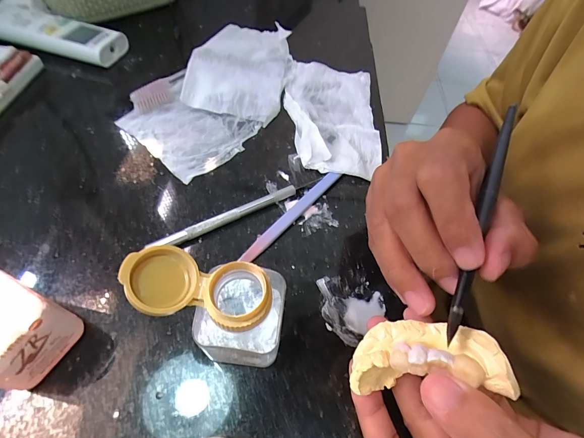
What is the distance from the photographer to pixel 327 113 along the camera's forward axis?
30.4 centimetres

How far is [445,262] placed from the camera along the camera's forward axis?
0.14m

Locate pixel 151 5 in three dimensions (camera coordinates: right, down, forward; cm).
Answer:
(-18.1, -27.5, 39.3)

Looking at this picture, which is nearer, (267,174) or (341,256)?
(341,256)

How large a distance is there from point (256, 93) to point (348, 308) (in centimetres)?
21.8

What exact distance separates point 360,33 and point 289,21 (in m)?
0.25

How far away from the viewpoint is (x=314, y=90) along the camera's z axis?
0.32m

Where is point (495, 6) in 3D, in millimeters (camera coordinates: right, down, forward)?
(1419, -1479, 2125)

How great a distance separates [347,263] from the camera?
21.7cm

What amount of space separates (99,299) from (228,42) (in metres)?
0.28

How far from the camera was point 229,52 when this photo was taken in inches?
12.58

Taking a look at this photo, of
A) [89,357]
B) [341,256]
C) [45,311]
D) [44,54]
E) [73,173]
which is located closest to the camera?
[45,311]

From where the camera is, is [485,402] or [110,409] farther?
[110,409]

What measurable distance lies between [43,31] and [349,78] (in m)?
0.32

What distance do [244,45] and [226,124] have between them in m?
0.11

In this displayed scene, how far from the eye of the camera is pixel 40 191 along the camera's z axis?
23.2 centimetres

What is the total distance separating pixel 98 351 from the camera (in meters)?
0.17

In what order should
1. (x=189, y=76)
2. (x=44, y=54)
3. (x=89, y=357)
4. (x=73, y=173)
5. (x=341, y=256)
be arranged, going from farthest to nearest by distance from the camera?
1. (x=44, y=54)
2. (x=189, y=76)
3. (x=73, y=173)
4. (x=341, y=256)
5. (x=89, y=357)

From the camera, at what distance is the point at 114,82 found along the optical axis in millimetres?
330

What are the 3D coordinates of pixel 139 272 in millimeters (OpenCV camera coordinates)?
(-65, 23, 130)

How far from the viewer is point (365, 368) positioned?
136 mm

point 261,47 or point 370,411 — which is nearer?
point 370,411

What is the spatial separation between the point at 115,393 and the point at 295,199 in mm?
167
